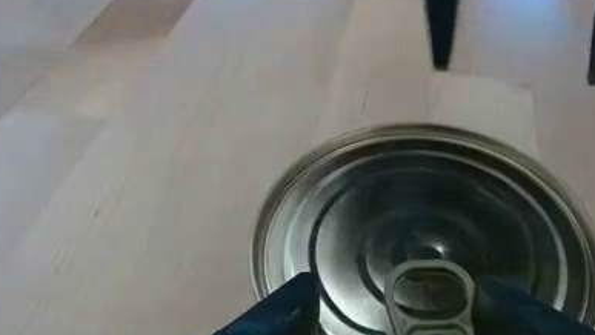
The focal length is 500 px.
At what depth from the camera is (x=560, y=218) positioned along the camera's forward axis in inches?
4.85

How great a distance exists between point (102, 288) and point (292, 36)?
16.0 centimetres

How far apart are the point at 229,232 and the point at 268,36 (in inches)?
5.01

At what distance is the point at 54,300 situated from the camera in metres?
0.17

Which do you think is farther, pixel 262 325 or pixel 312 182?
pixel 312 182

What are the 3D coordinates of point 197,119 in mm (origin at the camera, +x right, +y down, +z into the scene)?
(-43, -21, 228)

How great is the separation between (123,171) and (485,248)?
0.15m

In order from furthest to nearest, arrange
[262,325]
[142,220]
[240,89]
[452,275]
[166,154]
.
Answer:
1. [240,89]
2. [166,154]
3. [142,220]
4. [452,275]
5. [262,325]

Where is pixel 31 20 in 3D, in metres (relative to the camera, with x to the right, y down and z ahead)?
(-0.144, -0.079, 0.296)

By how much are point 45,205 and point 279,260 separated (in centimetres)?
11.6

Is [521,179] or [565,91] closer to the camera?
[521,179]

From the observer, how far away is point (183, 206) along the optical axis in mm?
193

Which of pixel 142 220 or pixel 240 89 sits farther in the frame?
pixel 240 89

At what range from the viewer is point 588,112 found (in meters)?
0.21

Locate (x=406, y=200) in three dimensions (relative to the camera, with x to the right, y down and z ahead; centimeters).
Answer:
(3.0, 0.9, 13.6)

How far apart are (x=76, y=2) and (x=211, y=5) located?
0.257 ft

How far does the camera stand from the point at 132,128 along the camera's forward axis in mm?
227

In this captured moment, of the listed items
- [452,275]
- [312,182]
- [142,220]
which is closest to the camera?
[452,275]

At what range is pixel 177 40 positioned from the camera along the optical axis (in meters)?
0.27

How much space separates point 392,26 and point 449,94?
0.06m

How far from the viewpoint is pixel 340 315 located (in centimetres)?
11.8

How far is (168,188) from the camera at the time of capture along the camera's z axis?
0.659ft

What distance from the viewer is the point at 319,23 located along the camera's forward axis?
0.28m
